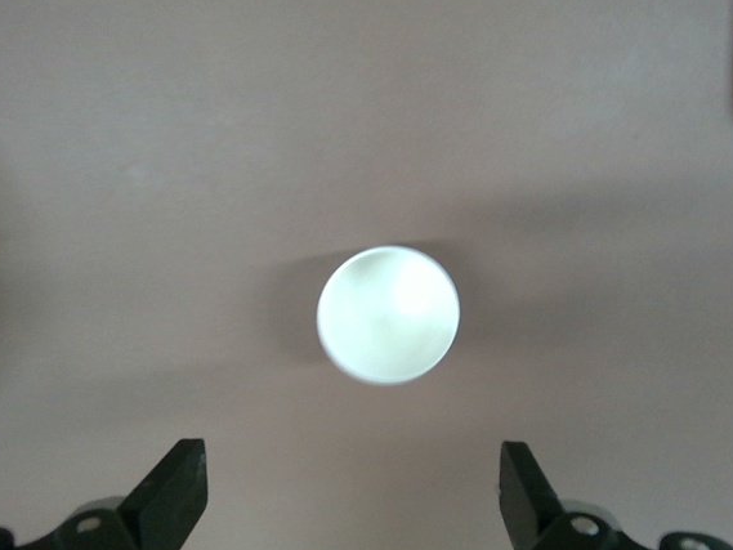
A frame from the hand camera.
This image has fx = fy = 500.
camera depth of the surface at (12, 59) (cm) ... 32.2
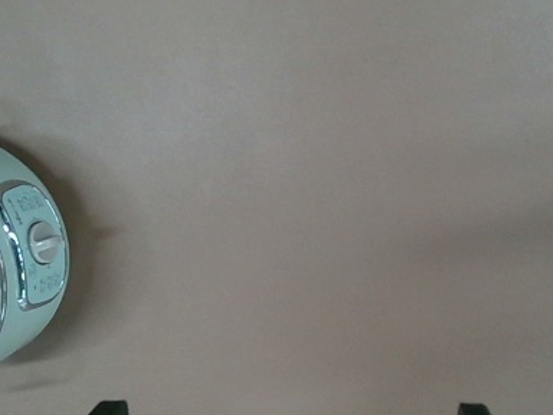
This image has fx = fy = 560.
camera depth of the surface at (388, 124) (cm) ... 57.4
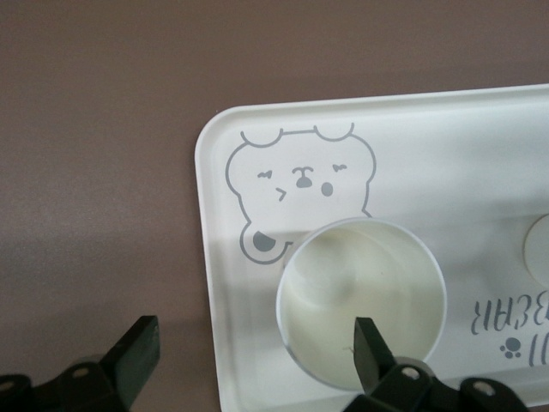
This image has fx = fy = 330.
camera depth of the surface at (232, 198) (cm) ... 22.1
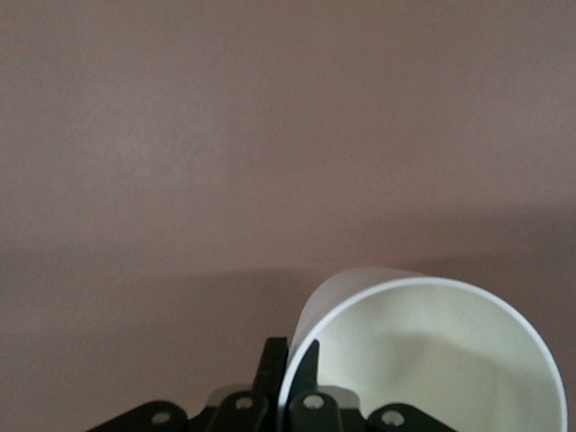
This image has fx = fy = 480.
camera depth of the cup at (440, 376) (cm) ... 19.1
